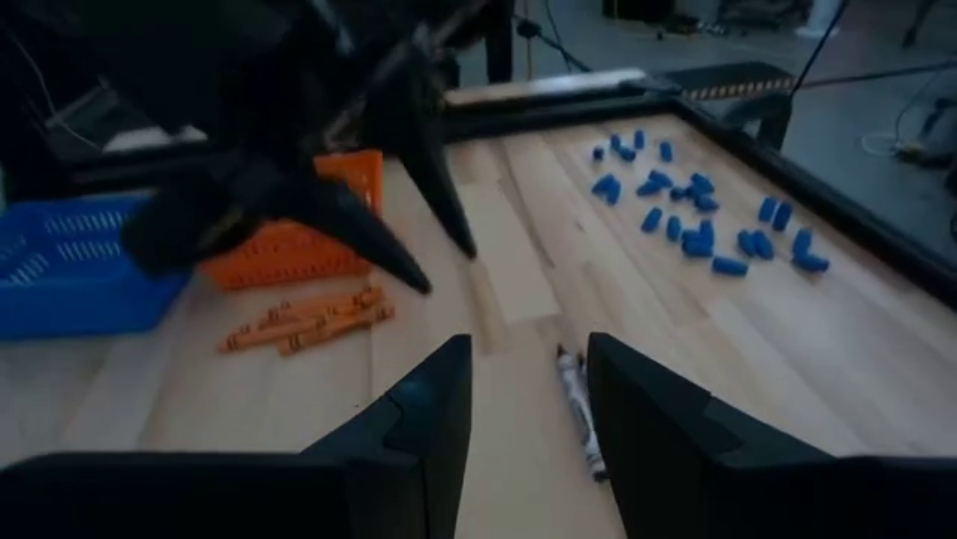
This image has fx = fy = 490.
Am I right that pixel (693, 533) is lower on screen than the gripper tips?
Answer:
Yes.
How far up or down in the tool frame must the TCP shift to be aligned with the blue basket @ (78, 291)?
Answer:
Move 0.07 meters down.
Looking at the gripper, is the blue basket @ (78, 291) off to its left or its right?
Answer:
Left, as far as I can tell.
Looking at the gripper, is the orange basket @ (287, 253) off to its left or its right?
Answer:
Left, as far as I can tell.
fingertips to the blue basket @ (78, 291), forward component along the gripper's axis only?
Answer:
Around 0.20 meters to go.
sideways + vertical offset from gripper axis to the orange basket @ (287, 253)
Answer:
It's 0.16 meters left and 0.06 meters down.
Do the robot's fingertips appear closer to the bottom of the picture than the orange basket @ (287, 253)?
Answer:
Yes.
